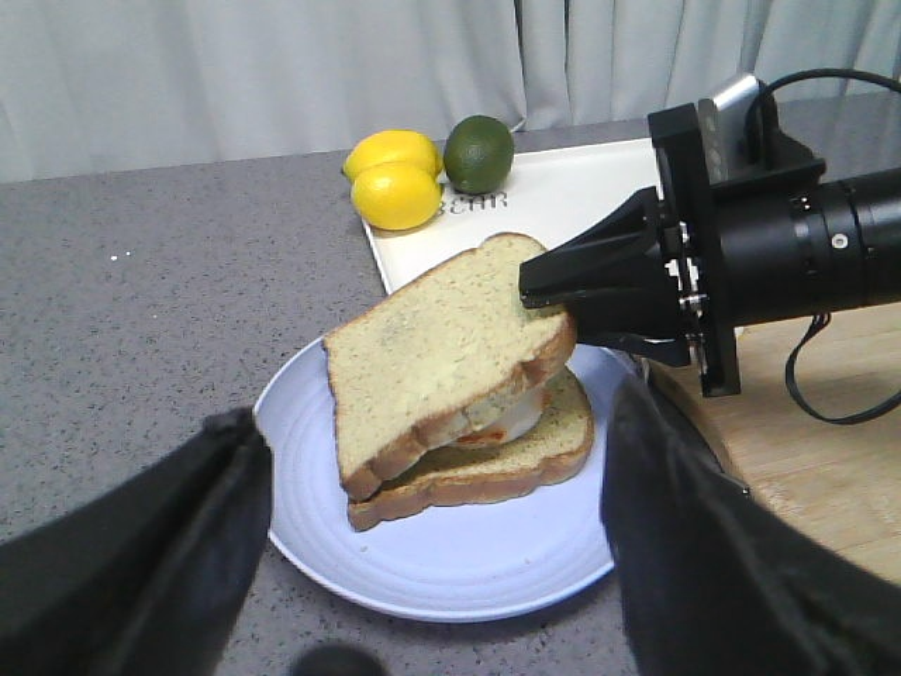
Operator: What's the grasp width for the lime? I need it in m. Just the number.
Robot: 0.064
Operator: Depth to the plate, please. I need it in m. Just the number.
Robot: 0.340
